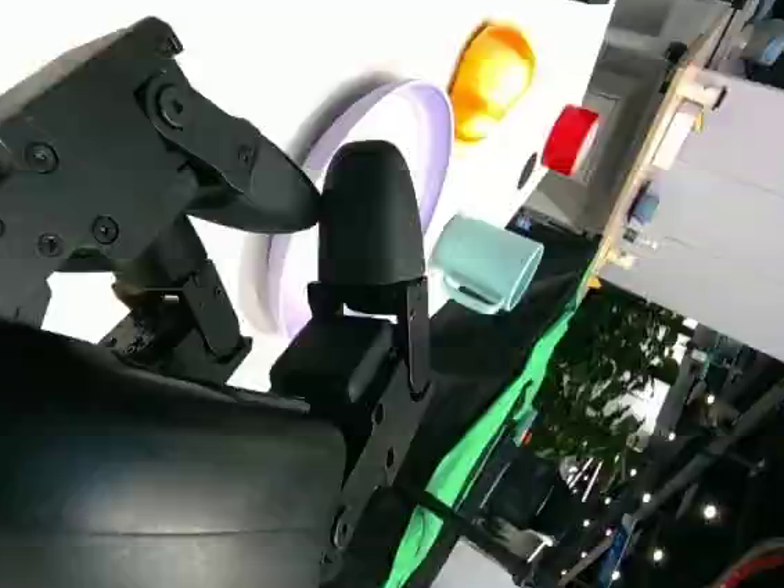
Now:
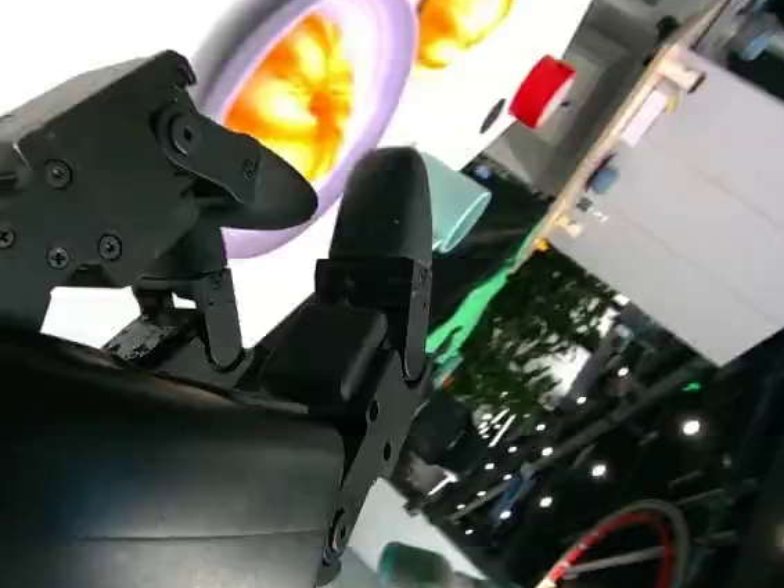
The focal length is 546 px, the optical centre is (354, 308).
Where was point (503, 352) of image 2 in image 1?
[577, 398]
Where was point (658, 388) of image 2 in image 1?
[754, 411]
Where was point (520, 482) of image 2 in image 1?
[623, 536]
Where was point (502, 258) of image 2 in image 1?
[560, 304]
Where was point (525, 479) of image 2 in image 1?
[628, 533]
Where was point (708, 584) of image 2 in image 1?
out of view
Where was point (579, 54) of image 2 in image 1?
[598, 96]
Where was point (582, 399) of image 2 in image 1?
[672, 435]
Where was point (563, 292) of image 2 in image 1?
[626, 326]
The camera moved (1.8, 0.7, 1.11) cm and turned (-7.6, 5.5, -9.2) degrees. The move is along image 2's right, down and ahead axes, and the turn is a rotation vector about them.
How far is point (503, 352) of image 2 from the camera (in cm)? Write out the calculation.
In image 1: (577, 398)
Lens distortion: small
With the camera's turn undone = (577, 398) rotated by (7.6, -5.5, 9.2) degrees = (504, 352)
Disparity in x = 504 - 503 = 1 px, too small to triangulate
Estimated depth ≈ 439.7 cm
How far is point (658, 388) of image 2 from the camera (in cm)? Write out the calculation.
In image 1: (754, 411)
Lens distortion: small
With the camera's turn undone = (754, 411) rotated by (7.6, -5.5, 9.2) degrees = (657, 387)
Disparity in x = 657 - 658 = -1 px, too small to triangulate
Estimated depth ≈ 504.2 cm
